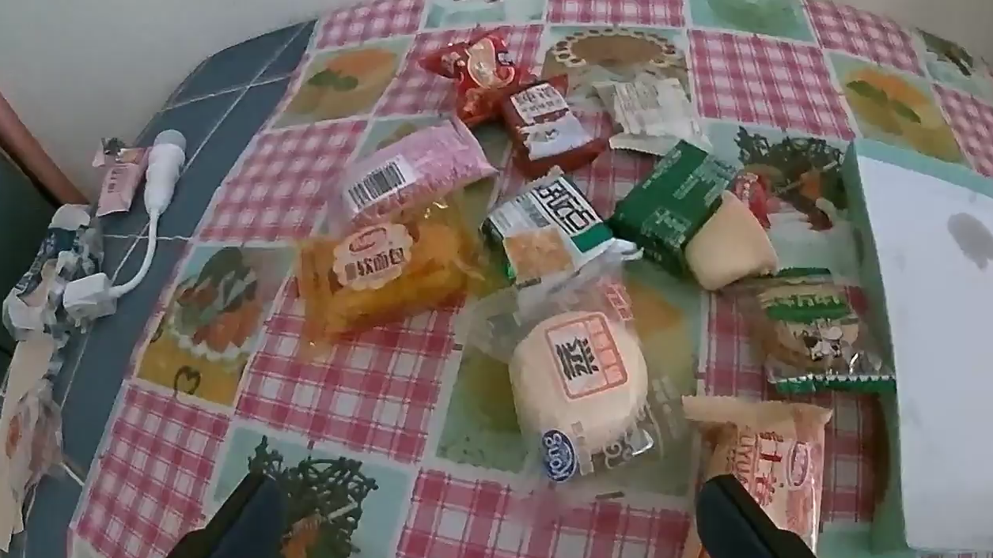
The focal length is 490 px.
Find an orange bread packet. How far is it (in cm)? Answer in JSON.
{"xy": [404, 265], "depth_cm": 22.6}
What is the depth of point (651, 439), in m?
0.192
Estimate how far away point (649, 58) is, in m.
0.318
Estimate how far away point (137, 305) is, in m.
0.325
